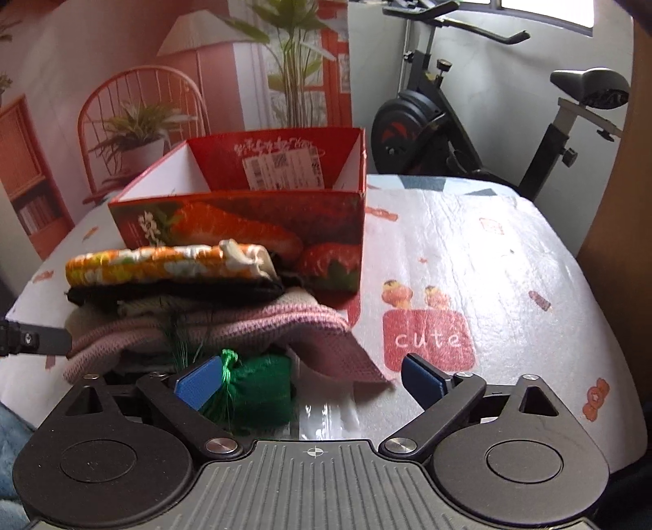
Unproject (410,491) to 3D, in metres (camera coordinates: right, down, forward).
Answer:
(0.018, 0.037, 0.044)

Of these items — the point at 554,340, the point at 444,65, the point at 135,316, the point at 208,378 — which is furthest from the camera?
the point at 444,65

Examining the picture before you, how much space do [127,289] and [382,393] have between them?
249mm

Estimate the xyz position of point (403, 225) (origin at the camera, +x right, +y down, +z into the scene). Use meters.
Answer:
(0.141, -0.092, 0.447)

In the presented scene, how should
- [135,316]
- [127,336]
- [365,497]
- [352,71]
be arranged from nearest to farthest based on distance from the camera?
[365,497] → [127,336] → [135,316] → [352,71]

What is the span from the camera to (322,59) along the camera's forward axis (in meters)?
0.798

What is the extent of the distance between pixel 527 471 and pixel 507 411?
0.026 m

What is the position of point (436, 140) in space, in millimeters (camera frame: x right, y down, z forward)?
(458, -530, 958)

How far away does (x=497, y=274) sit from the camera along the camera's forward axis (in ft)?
1.170

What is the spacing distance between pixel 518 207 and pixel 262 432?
57.5cm

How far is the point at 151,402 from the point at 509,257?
1.504 ft

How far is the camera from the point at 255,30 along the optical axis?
66.2 cm

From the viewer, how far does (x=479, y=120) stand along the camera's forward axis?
1010mm

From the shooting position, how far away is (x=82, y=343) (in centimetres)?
23.6

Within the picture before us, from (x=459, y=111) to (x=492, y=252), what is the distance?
3.590ft

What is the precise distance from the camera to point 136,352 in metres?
0.229

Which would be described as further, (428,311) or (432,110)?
(432,110)

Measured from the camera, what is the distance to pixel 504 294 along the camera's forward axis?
1.081 feet

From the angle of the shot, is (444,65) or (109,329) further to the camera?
(444,65)

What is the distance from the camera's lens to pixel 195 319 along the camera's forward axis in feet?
0.777

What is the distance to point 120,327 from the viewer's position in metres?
0.235

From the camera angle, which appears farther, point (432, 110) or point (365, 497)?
point (432, 110)

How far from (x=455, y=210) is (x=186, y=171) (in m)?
0.467
